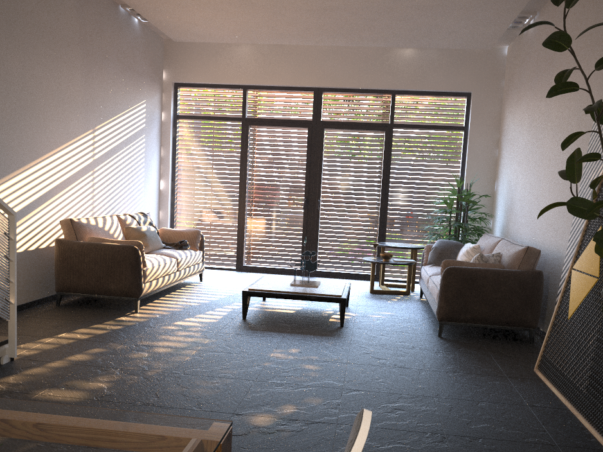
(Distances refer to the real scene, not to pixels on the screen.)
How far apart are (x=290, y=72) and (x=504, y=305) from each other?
509 cm

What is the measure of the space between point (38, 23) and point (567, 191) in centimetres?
531

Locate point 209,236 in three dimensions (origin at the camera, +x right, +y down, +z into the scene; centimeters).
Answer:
(-149, 17, 921)

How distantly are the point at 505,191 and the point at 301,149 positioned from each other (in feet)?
10.2

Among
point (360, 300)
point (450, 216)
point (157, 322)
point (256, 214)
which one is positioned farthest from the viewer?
point (256, 214)

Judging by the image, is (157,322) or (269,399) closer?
(269,399)

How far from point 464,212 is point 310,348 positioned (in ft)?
13.6

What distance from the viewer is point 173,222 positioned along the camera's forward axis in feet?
30.2

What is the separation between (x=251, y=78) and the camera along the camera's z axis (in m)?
8.83

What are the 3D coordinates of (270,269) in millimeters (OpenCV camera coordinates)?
(-485, 692, 9031)

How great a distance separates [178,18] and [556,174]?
16.3ft

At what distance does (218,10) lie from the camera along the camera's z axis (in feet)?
23.0

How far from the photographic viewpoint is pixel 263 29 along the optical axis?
7675 millimetres

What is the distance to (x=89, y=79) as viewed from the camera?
6.75 meters

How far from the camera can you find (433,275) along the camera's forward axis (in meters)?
6.47

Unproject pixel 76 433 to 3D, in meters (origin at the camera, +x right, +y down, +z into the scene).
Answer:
(-0.51, 0.48, 1.28)

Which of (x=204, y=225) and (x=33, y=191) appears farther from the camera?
(x=204, y=225)

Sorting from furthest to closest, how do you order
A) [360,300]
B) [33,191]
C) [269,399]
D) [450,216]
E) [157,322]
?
1. [450,216]
2. [360,300]
3. [33,191]
4. [157,322]
5. [269,399]

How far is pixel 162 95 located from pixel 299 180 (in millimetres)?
2498

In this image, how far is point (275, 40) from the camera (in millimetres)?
8186

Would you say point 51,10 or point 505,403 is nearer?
point 505,403

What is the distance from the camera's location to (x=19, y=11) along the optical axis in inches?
213

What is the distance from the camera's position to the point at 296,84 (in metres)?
8.74
